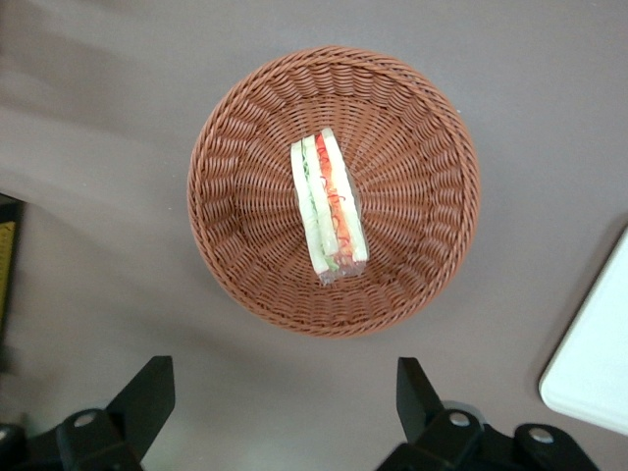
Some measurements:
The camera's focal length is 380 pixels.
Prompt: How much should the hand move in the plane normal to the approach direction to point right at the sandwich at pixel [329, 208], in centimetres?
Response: right 2.4 and up 5.1

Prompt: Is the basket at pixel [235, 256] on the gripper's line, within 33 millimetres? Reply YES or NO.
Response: NO

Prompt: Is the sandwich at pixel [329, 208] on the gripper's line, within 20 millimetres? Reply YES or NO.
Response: NO

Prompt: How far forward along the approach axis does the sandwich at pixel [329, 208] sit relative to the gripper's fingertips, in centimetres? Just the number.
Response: 18.5

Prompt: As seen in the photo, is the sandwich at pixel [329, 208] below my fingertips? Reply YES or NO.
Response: NO

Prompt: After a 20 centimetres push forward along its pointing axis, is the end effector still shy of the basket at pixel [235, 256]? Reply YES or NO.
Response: YES

